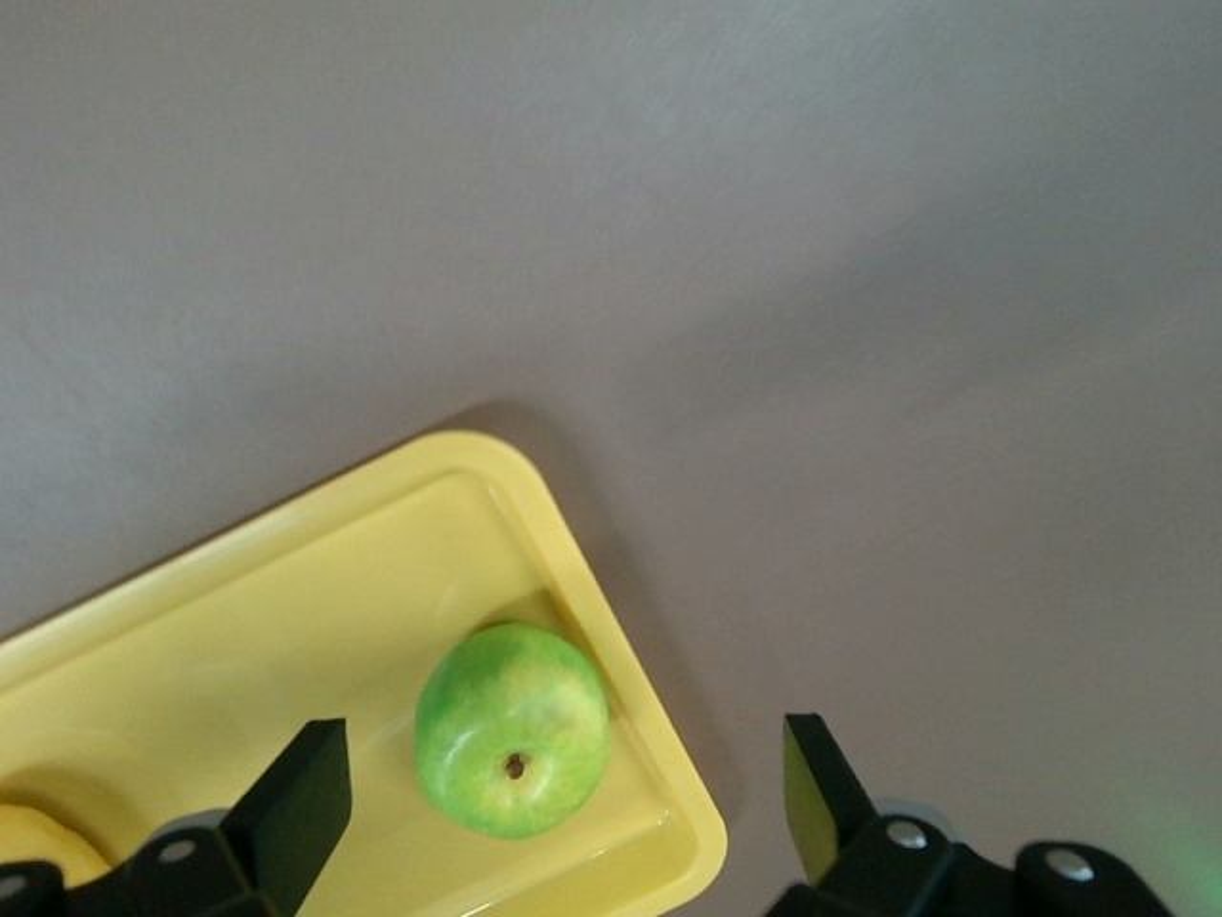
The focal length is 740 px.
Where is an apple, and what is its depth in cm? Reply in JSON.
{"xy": [510, 711], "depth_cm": 27.6}
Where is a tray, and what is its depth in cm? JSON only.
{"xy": [149, 698], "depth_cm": 31.8}
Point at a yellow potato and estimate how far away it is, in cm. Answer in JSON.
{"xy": [31, 835], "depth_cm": 30.6}
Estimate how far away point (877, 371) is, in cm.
32.6
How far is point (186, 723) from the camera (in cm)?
32.5
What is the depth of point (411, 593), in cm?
32.3
